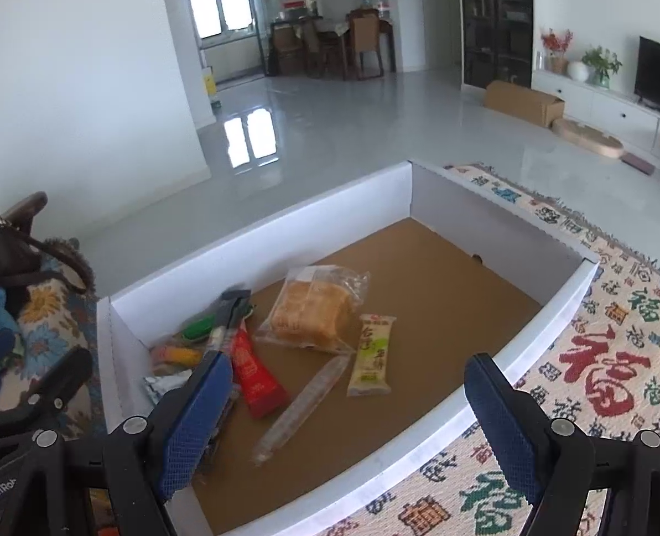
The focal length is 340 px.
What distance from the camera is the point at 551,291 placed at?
340 mm

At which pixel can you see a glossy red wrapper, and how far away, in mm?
(255, 379), 325 mm

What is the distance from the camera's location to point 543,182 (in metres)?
1.552

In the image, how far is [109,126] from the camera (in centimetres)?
141.1

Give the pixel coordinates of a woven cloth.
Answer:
(626,395)

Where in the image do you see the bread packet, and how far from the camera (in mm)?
(313, 310), 347 mm

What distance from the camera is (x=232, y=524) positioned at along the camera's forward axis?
0.764 ft

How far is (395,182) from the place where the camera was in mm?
479

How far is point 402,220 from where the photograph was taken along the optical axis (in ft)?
1.728

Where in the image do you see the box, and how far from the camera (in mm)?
(261,235), 407 mm

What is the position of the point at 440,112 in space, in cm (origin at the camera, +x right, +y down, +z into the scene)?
(89.7, -127.9, 248.7)

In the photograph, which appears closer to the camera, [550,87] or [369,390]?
[369,390]

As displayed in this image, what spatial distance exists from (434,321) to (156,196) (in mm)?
1884

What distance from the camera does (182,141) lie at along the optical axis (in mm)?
1748

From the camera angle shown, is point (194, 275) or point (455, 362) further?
point (194, 275)

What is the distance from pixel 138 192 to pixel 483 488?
6.653 ft

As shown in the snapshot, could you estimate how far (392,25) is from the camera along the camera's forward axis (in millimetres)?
3415

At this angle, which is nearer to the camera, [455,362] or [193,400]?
[193,400]

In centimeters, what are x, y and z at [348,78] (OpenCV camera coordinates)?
(20.4, -230.5, 371.2)

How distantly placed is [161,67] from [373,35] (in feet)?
9.547

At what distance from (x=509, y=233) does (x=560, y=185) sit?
1.593 metres
